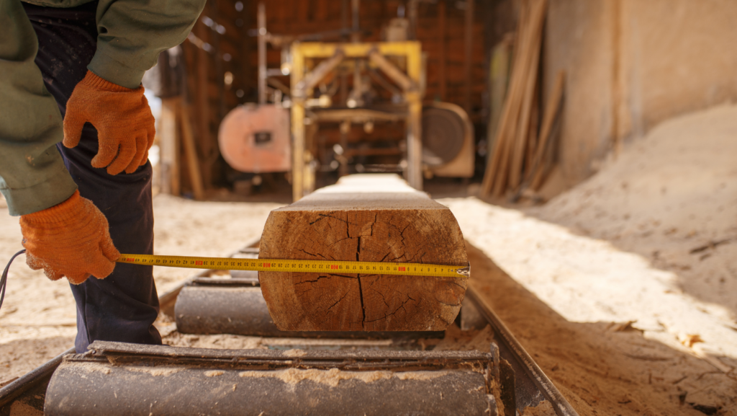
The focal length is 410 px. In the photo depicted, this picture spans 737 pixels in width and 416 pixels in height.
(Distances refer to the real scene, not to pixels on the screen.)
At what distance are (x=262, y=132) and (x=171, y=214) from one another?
162 cm

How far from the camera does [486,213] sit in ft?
16.1

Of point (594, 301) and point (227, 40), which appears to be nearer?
point (594, 301)

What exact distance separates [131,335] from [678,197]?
3646 mm

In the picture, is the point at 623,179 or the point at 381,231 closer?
the point at 381,231

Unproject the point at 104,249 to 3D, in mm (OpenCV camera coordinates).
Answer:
(-727, 113, 1128)

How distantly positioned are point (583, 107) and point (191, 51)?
21.1ft

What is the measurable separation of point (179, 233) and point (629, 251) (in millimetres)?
3828

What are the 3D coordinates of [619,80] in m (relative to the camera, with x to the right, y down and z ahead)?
(2.66, -1.35, 4.34)

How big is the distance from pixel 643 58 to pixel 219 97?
297 inches

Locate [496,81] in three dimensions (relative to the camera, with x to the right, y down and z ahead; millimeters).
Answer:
(2372, -2339, 7555)

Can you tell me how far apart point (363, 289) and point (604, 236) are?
286cm

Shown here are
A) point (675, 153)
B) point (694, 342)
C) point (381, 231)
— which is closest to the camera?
point (381, 231)

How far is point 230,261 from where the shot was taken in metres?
1.16

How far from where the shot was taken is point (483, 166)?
9.38 metres

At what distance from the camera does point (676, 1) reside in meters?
3.60

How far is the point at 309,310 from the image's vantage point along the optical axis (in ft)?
3.79

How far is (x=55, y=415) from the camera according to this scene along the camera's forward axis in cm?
93

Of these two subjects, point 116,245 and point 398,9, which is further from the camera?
point 398,9

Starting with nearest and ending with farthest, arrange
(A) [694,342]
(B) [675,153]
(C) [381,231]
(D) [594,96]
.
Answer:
(C) [381,231]
(A) [694,342]
(B) [675,153]
(D) [594,96]

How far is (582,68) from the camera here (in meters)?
5.01

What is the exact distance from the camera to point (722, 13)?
3.19 metres

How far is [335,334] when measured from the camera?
5.38ft
